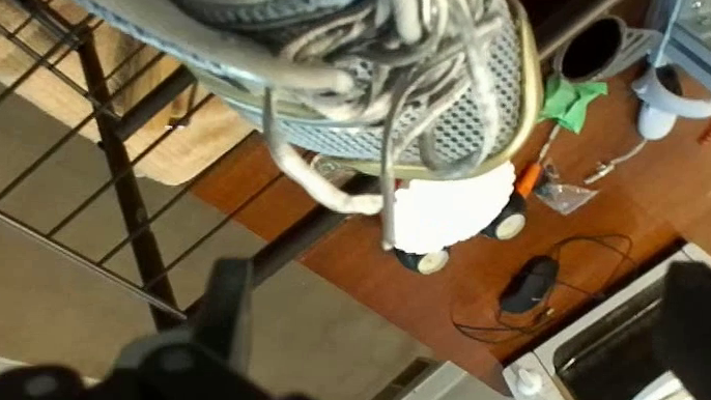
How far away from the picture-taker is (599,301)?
1214mm

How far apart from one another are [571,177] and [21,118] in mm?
1029

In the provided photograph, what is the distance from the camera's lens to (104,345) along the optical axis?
6.553ft

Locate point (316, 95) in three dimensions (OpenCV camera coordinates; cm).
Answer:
(-1.0, -2.7, 19.4)

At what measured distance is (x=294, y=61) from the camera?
0.185 m

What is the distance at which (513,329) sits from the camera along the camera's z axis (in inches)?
46.45

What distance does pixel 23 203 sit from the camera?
157.8 centimetres

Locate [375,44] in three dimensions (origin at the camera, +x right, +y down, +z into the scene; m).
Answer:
(0.005, -0.039, 0.189)

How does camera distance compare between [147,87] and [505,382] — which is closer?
[147,87]

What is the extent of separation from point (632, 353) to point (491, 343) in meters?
0.202

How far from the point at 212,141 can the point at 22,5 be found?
25.9 cm

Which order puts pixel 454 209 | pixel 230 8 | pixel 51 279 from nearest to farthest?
pixel 230 8 < pixel 454 209 < pixel 51 279

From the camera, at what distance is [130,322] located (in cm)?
197.5

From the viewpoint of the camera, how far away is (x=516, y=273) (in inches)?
42.13

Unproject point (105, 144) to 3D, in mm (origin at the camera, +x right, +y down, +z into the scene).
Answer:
(-166, -37, 494)

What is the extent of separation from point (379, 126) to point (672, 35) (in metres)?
0.663

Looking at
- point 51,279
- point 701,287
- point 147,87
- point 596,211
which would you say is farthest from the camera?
point 51,279

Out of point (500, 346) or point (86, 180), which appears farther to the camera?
point (86, 180)

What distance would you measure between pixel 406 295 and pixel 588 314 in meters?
0.348

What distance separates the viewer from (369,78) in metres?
0.195

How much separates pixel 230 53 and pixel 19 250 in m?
1.666

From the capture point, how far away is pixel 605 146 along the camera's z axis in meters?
0.959

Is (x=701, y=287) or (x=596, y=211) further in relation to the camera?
(x=596, y=211)
